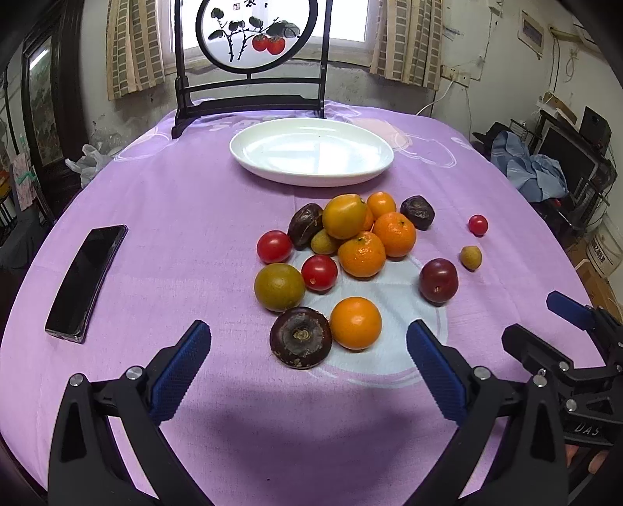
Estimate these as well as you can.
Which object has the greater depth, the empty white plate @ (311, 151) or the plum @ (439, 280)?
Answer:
The empty white plate is further away.
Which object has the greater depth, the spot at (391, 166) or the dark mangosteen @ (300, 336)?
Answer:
The spot at (391, 166) is further away.
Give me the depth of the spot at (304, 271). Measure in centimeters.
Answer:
It's 19.5 centimeters away.
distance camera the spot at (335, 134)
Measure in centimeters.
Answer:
About 41.8 centimeters.
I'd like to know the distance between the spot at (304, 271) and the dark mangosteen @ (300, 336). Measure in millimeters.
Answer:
Somewhere around 58 millimeters.
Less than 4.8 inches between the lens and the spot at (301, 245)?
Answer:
no
